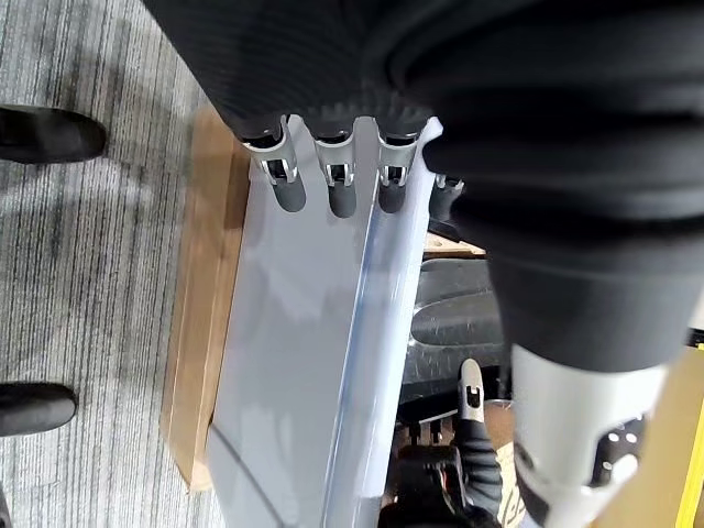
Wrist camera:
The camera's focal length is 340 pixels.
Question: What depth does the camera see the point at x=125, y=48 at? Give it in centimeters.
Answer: 51 cm

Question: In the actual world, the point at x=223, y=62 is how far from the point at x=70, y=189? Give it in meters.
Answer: 0.59 m

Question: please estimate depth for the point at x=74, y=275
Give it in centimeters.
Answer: 51 cm

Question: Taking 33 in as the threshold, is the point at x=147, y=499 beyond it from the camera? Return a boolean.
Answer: false

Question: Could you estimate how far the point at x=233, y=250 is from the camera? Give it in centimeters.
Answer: 41 cm

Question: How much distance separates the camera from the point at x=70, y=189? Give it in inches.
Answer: 20 in

